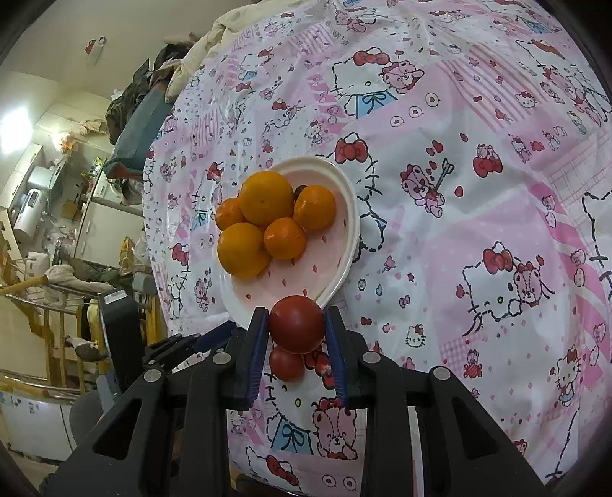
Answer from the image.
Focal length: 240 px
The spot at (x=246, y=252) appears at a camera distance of 9 inches.
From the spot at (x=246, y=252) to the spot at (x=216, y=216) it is 3 inches.
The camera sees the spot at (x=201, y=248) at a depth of 14 inches.
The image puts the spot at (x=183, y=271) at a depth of 14 inches.
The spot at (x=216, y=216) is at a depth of 11 inches.
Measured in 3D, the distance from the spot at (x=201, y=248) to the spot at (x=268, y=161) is 7 inches.
